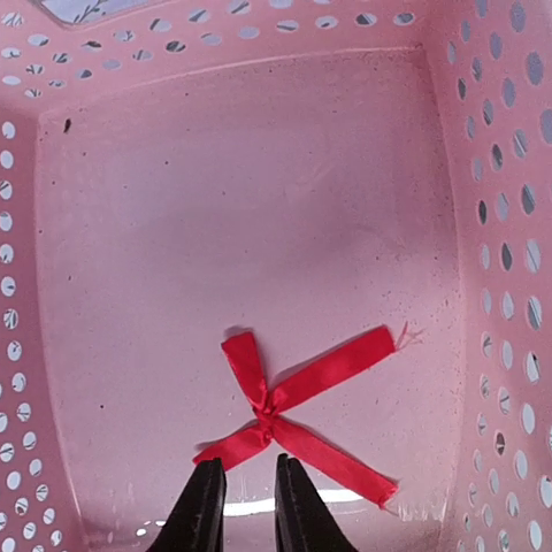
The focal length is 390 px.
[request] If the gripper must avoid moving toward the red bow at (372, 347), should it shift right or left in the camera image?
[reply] Left.
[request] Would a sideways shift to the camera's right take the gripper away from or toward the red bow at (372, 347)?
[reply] Toward.
